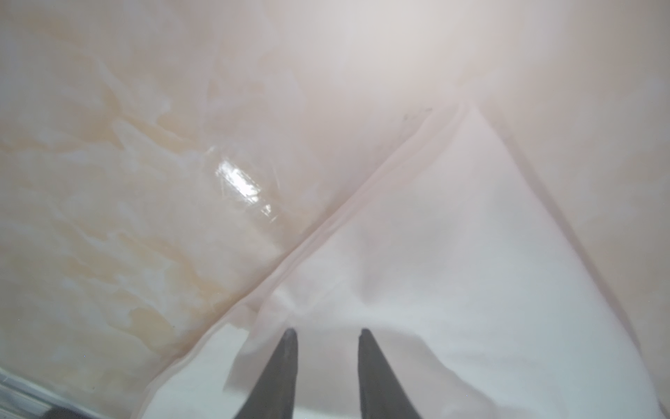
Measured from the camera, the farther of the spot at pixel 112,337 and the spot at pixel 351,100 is the spot at pixel 112,337.
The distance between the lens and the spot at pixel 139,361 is 5 inches.
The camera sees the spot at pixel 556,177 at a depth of 4 inches.
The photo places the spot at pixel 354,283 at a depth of 4 inches.
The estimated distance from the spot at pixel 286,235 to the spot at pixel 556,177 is 4 inches.
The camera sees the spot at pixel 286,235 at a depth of 4 inches.
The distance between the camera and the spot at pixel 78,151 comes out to 3 inches.
